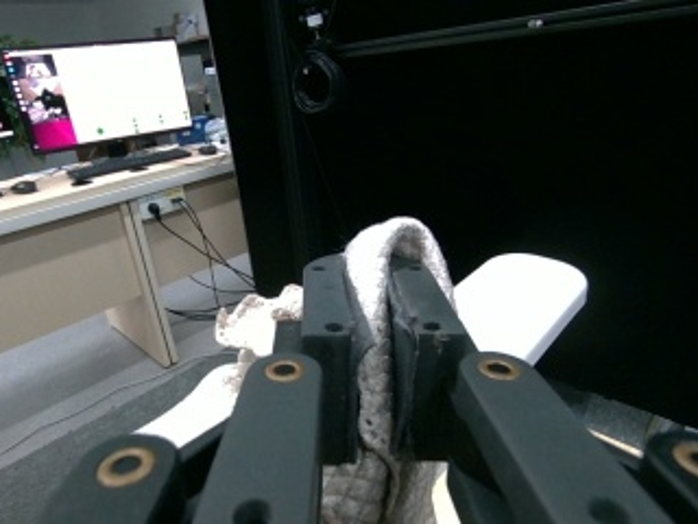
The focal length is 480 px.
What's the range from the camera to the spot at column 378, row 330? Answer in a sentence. The spot at column 378, row 330 appears at a camera distance of 9 centimetres.
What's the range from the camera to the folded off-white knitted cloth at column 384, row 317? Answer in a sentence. The folded off-white knitted cloth at column 384, row 317 appears at a camera distance of 9 centimetres.
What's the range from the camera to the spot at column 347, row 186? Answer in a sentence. The spot at column 347, row 186 appears at a camera distance of 152 centimetres.
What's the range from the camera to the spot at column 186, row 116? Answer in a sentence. The spot at column 186, row 116 appears at a camera distance of 194 centimetres.
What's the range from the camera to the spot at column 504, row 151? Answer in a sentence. The spot at column 504, row 151 appears at a camera distance of 118 centimetres.
